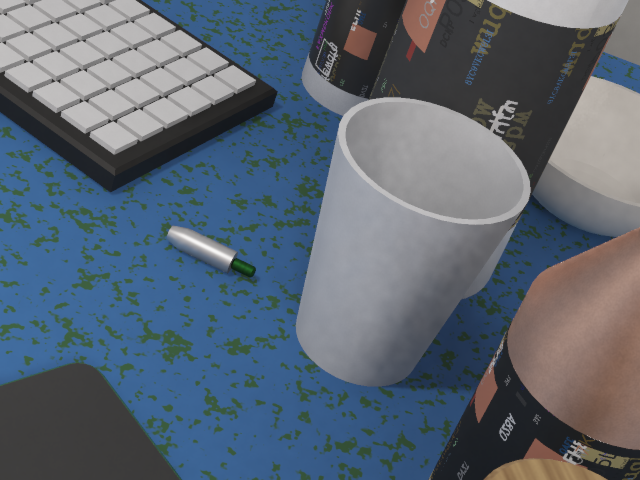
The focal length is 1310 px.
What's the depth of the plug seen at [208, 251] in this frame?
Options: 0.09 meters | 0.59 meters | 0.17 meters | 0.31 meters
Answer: 0.59 meters
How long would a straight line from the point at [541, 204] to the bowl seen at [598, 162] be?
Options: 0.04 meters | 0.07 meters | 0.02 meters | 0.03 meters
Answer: 0.07 meters
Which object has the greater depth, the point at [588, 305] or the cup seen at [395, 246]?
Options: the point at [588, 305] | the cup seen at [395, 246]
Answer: the cup seen at [395, 246]
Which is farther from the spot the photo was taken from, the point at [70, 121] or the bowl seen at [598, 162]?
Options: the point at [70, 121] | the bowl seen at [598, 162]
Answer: the bowl seen at [598, 162]
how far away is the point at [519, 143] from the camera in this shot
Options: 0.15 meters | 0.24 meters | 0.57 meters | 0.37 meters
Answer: 0.57 meters
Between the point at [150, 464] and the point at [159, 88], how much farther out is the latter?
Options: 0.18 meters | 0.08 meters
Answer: 0.18 meters
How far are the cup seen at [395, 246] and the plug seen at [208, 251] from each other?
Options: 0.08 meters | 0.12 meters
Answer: 0.12 meters
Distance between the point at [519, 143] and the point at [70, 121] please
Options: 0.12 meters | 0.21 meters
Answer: 0.21 meters
